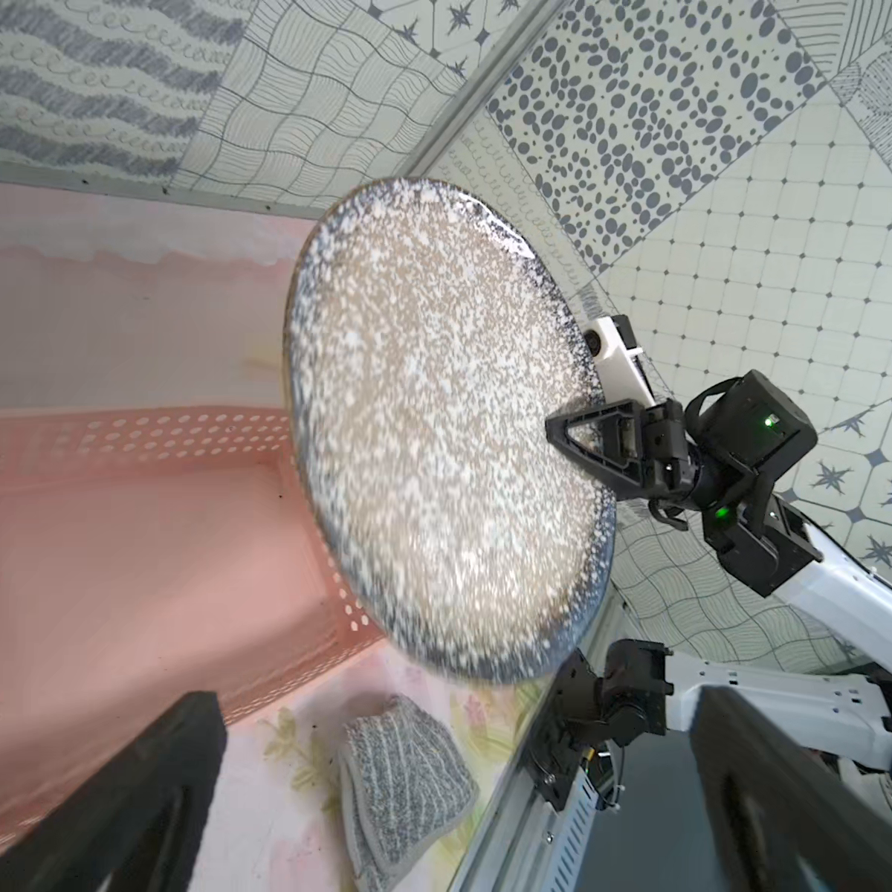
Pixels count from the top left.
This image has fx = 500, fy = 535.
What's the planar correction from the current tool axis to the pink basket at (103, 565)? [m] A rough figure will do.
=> 0.26m to the left, then 0.15m down
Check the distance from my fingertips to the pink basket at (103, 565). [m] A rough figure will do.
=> approximately 0.37m
